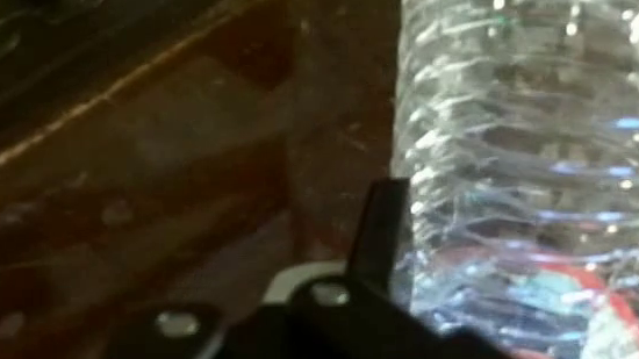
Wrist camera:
Figure out whether the spot at pixel (129, 338) or the spot at pixel (293, 227) is nearer the camera. Answer: The spot at pixel (129, 338)
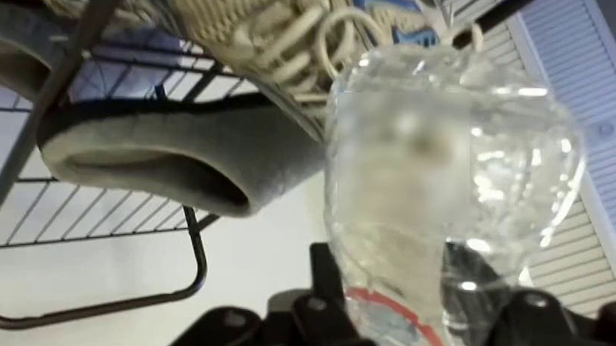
Figure out whether the spot at pixel (445, 272) or the spot at pixel (55, 88) is nearer the camera. Answer: The spot at pixel (445, 272)
